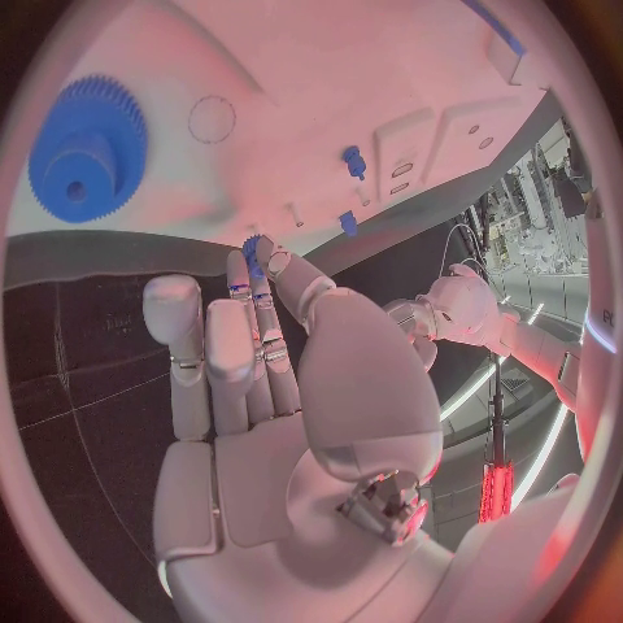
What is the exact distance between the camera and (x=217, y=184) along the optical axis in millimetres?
96

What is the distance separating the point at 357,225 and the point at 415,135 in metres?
0.181

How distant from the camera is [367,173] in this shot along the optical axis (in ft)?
0.474

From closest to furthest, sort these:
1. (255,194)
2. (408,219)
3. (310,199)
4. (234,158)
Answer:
(234,158) < (255,194) < (310,199) < (408,219)

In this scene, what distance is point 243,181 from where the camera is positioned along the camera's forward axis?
104 millimetres

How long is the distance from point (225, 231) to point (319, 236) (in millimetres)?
155

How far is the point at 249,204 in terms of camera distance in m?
0.132

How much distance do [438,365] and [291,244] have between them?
126.2 cm

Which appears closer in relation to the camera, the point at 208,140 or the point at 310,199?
the point at 208,140

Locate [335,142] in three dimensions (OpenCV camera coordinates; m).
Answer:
(0.021, -0.095, 0.100)

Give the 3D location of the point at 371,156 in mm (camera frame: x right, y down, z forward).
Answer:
(57, -107, 122)

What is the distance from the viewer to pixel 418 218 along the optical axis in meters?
0.358

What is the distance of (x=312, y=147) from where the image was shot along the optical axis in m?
0.099

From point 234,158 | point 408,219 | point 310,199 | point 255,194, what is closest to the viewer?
point 234,158

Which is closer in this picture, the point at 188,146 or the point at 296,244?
the point at 188,146

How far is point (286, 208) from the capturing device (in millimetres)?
160

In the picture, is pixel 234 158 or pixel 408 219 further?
pixel 408 219

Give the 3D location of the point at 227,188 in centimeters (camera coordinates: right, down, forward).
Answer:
(-5.4, -6.9, 10.4)

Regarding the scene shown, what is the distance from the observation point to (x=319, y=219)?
0.695 feet

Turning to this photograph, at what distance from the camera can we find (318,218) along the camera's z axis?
0.676 feet

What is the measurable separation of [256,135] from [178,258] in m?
0.134

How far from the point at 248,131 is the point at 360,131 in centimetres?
7.6

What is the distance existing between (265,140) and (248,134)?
1.2 cm
